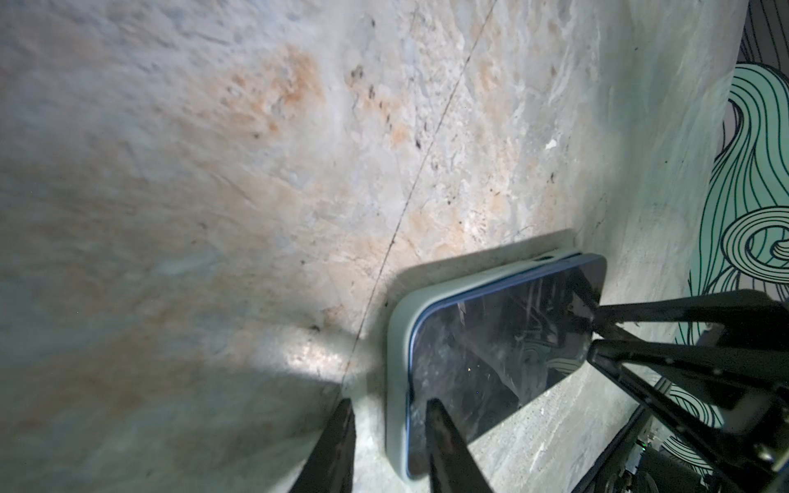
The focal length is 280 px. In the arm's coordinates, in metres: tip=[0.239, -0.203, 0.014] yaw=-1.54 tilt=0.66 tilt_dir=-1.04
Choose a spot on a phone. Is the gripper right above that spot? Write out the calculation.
Phone: pixel (491, 334)
Going straight down, the gripper lands at: (370, 397)
Gap right in the image ≈ 0.050 m
Gap up in the image ≈ 0.015 m
Image right, in the arm's axes = (cos(yaw), sin(yaw)) = (cos(-1.54), sin(-1.54)) = (0.031, -1.000)
Image up, in the arm's axes = (-sin(yaw), cos(yaw)) = (1.000, 0.031)
Move = gap right · image right + gap up · image up = 0.050 · (0.031, -1.000) + 0.015 · (1.000, 0.031) = (0.017, -0.050) m
New position = tip + move = (0.239, -0.203) + (0.017, -0.050) = (0.256, -0.253) m
Length of the move = √(0.017² + (-0.050)²) = 0.053 m
Lined up (within 0.02 m)? 0.053 ≥ 0.02, so no
